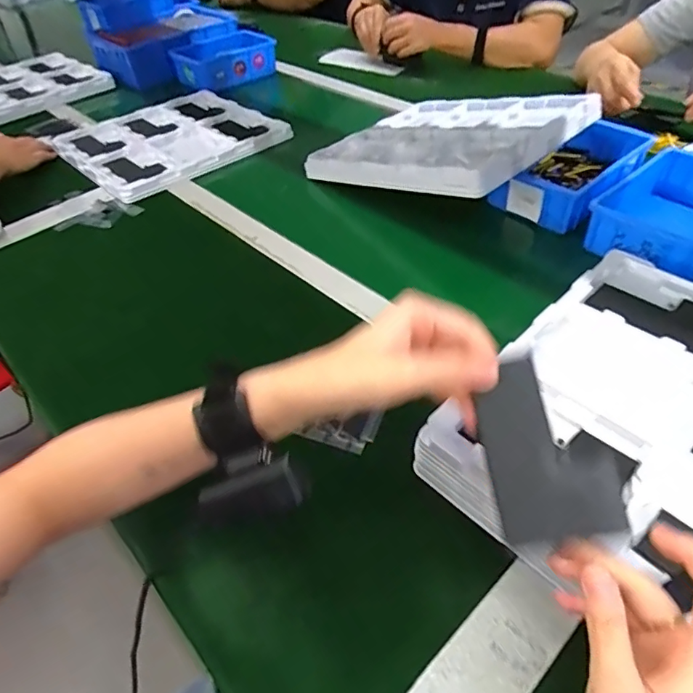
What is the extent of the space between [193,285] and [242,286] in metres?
0.072

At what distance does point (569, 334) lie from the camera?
0.440m

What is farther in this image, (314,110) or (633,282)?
(314,110)

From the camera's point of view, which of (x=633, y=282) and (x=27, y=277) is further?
(x=27, y=277)

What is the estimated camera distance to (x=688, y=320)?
1.482 feet

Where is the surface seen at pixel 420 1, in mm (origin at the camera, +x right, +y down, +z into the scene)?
(193, -903, 1323)

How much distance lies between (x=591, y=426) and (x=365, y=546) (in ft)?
0.623

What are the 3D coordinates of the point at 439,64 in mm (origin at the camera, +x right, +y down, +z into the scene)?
(203, -614, 1101)

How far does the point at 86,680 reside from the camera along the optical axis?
107.3 cm

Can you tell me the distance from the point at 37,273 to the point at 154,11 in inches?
43.25

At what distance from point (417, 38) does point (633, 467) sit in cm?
101.4

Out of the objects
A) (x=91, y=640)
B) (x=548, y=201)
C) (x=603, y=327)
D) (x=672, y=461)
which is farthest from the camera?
(x=91, y=640)

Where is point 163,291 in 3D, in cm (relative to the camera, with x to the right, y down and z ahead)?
(-27.3, -8.2, 75.2)

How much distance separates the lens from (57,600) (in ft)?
3.531

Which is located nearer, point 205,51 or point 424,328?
point 424,328

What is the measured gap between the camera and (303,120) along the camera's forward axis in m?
1.507

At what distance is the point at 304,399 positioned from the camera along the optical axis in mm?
297

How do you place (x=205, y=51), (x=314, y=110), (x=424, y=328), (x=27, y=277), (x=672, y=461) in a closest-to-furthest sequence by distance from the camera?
(x=424, y=328) → (x=672, y=461) → (x=27, y=277) → (x=205, y=51) → (x=314, y=110)

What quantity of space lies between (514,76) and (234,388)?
1.095 m

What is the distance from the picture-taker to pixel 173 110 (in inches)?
40.42

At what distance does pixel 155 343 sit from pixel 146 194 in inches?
9.10

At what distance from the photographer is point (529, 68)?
1075 millimetres

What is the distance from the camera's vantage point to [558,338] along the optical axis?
0.437 meters
